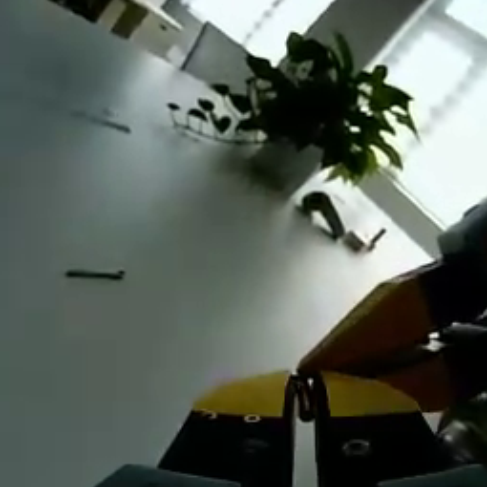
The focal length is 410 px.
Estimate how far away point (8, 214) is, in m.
0.247
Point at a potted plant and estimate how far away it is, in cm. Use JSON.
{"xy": [327, 109], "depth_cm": 85.2}
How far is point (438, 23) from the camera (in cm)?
257.5
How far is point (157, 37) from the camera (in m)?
3.011
